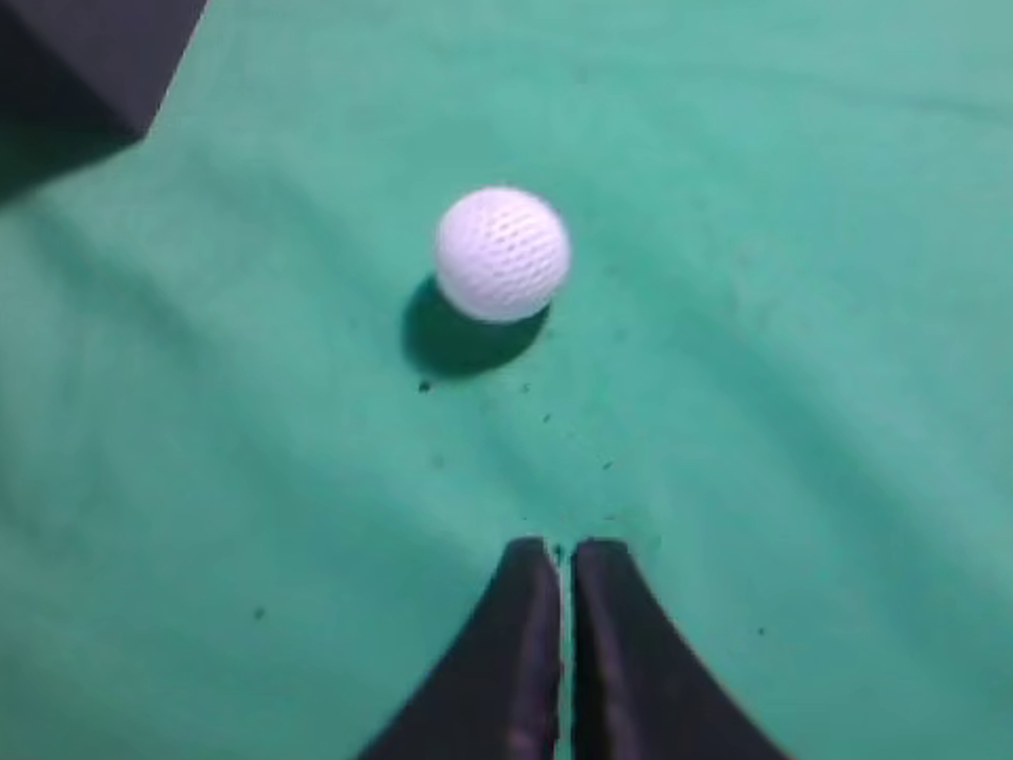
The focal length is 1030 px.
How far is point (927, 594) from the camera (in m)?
0.269
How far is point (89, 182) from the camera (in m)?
0.360
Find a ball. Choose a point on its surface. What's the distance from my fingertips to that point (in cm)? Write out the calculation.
Where the fingertips would meet: at (555, 530), depth ≈ 12.1 cm
Ball: at (504, 251), depth ≈ 28.7 cm
Ahead = object depth - fingertip depth = 28.7 - 12.1 = 16.6 cm
Right of the fingertips ≈ -1.6 cm
Down from the fingertips ≈ -4.3 cm
Total distance = √(ahead² + right² + down²) = √(16.6² + (-1.6)² + (-4.3)²) = 17.2 cm
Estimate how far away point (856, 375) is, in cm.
29.5
